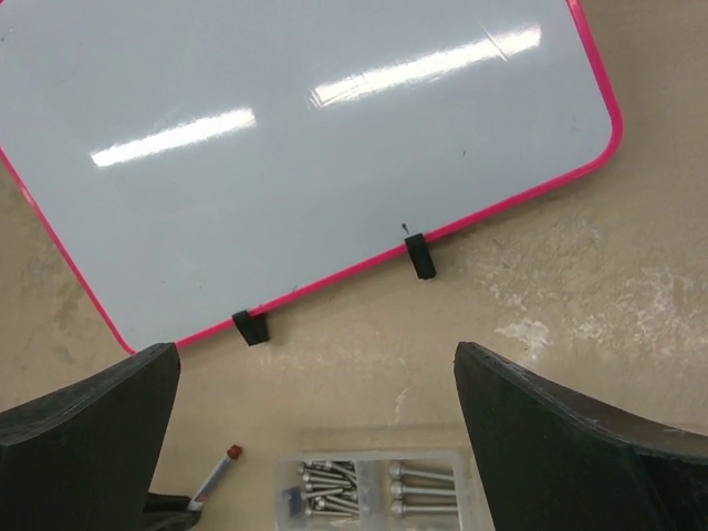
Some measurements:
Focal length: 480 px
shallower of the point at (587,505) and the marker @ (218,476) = point at (587,505)
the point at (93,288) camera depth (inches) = 15.9
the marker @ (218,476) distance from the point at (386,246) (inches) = 9.5
